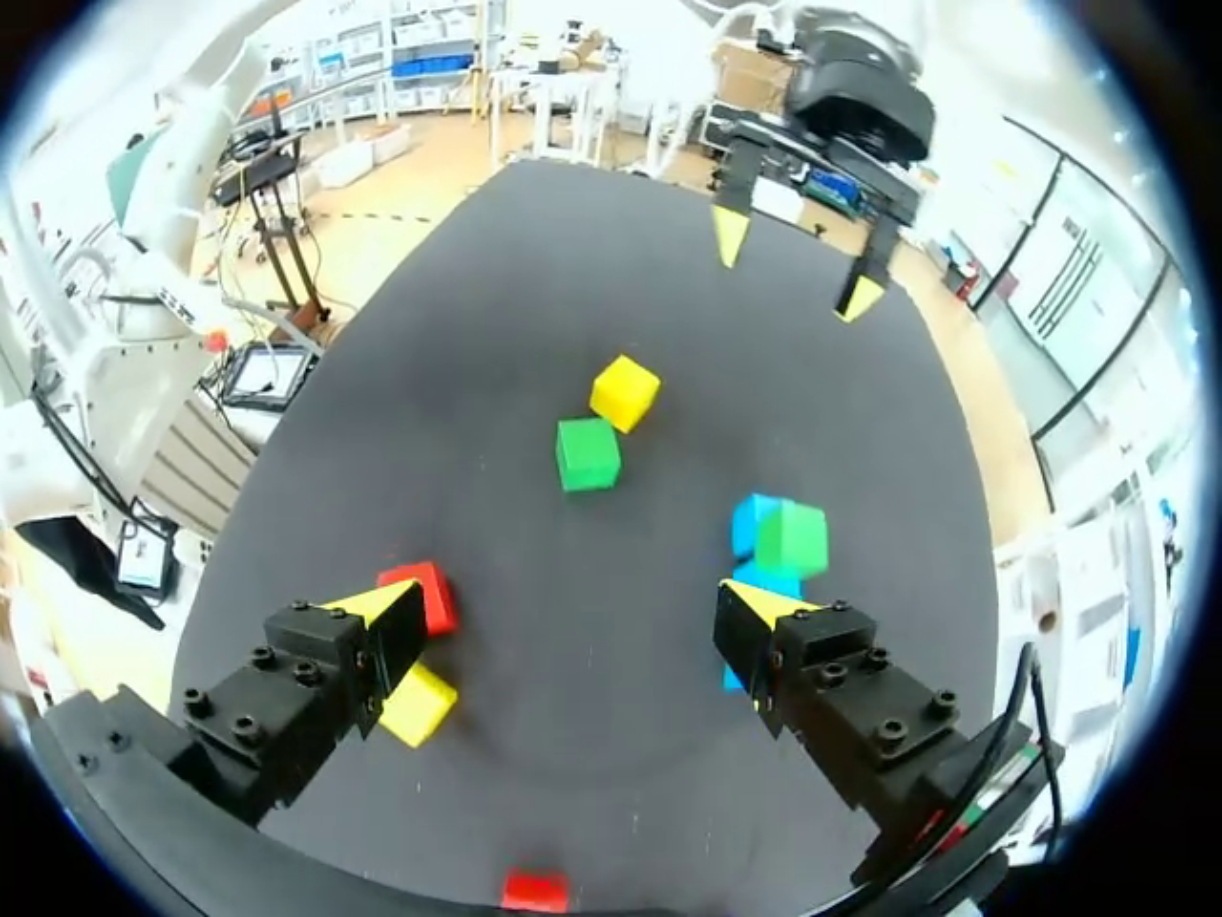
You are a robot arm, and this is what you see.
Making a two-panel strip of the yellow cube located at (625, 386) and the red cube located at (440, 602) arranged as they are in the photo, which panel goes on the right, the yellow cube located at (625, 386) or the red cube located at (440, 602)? the yellow cube
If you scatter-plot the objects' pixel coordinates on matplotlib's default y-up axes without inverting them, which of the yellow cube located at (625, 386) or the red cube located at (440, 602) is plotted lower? the yellow cube
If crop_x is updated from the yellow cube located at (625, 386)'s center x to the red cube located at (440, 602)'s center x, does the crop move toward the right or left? left
